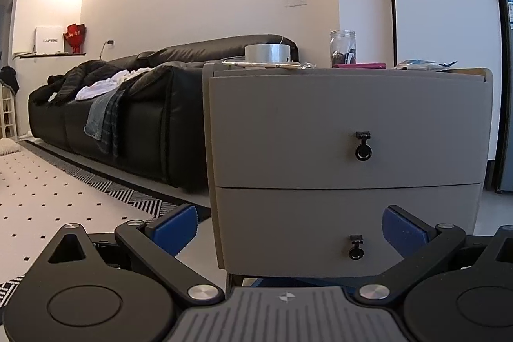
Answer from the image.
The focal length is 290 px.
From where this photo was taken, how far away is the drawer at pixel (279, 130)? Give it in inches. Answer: Depth: 15.1 in.
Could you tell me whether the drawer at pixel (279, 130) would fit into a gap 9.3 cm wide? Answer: No
